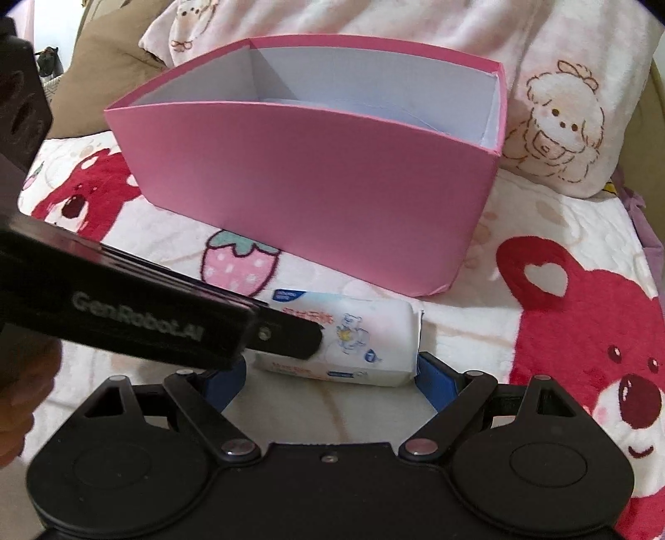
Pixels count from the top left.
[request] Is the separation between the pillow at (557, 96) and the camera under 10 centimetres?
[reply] no
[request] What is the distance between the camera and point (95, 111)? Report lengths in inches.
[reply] Roughly 15.0 inches from the viewpoint.
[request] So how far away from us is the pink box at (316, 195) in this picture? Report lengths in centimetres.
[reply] 15.3 centimetres or so.
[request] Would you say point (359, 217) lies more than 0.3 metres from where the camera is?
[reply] no
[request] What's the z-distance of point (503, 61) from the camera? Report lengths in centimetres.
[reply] Around 20.3 centimetres.
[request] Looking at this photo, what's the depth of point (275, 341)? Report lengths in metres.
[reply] Approximately 0.120 metres.
